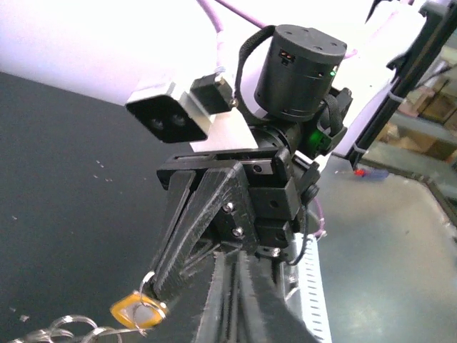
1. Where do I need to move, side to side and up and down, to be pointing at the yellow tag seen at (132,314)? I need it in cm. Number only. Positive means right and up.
[-5.5, -6.5]
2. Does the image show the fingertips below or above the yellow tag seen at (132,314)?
above
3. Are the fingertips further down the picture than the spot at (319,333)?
no
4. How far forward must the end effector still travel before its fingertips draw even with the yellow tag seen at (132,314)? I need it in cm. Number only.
3.3
